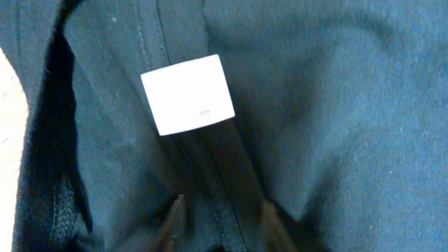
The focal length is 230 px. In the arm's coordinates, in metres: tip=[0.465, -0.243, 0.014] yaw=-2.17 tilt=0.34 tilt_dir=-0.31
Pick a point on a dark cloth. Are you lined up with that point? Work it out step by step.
Dark cloth: pixel (330, 147)
Going straight down, the gripper lands at: (225, 193)
Gap right in the picture: about 0.045 m
Gap up in the picture: about 0.025 m
Picture right, in the arm's axes = (cos(yaw), sin(yaw)) = (cos(-2.17), sin(-2.17)) = (-0.564, -0.826)
Picture up, in the arm's axes = (-sin(yaw), cos(yaw)) = (0.826, -0.564)
Move = gap right * picture right + gap up * picture up = 0.045 * (-0.564, -0.826) + 0.025 * (0.826, -0.564) = (-0.005, -0.051) m
New position = tip + move = (0.465, -0.243) + (-0.005, -0.051) = (0.460, -0.294) m
Length of the move = sqrt((-0.005)^2 + (-0.051)^2) = 0.051 m
Lined up (within 0.02 m)? 0.051 >= 0.02, so no
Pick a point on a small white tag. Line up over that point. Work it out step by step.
Small white tag: pixel (185, 86)
Going straight down, the gripper lands at: (225, 193)
Gap right in the picture: about -0.016 m
Gap up in the picture: about 0.050 m
Picture right, in the arm's axes = (cos(yaw), sin(yaw)) = (cos(-2.17), sin(-2.17)) = (-0.564, -0.826)
Picture up, in the arm's axes = (-sin(yaw), cos(yaw)) = (0.826, -0.564)
Move = gap right * picture right + gap up * picture up = -0.016 * (-0.564, -0.826) + 0.050 * (0.826, -0.564) = (0.050, -0.015) m
New position = tip + move = (0.465, -0.243) + (0.050, -0.015) = (0.515, -0.258) m
Length of the move = sqrt(0.050^2 + (-0.015)^2) = 0.052 m
Lined up to begin with (within 0.02 m)? 0.052 >= 0.02, so no
